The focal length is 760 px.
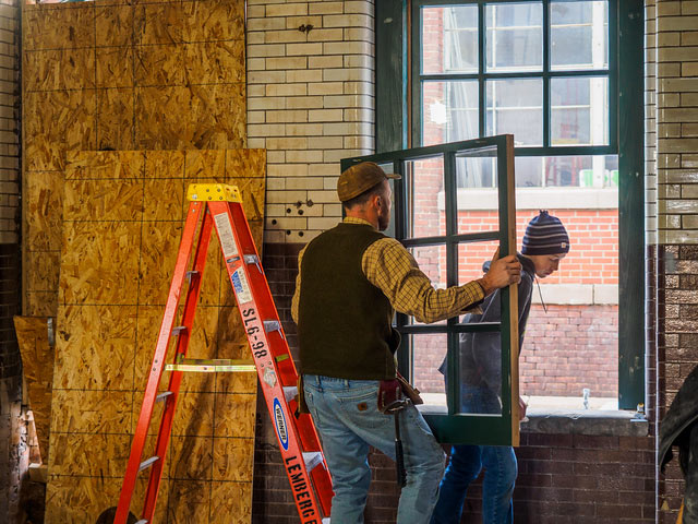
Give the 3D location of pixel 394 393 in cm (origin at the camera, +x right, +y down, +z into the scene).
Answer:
(19, 55, 316)

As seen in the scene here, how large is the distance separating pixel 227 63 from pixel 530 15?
6.23 feet

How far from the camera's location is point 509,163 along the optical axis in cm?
346

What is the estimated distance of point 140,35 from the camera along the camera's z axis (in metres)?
4.86

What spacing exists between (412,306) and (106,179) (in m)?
2.45

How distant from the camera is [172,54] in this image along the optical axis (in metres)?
4.82

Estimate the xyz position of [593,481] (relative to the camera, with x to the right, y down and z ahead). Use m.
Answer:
(1.43, 1.28, 4.44)

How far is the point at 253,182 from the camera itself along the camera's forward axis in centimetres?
451

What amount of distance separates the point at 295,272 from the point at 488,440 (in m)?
1.63

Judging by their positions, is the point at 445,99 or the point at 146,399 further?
the point at 445,99

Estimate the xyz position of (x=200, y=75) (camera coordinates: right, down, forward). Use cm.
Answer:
(-94, -117, 479)

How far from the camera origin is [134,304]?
455 cm

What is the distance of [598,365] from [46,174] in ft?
12.5

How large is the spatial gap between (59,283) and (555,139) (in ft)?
10.4

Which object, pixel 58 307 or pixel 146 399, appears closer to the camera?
pixel 146 399

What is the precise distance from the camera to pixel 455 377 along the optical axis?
3693 mm

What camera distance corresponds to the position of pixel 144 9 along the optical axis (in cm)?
485

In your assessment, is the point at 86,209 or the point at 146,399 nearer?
the point at 146,399

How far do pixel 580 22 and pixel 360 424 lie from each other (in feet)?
9.59

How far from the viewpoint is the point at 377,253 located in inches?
123

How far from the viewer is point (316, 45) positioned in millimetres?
4633
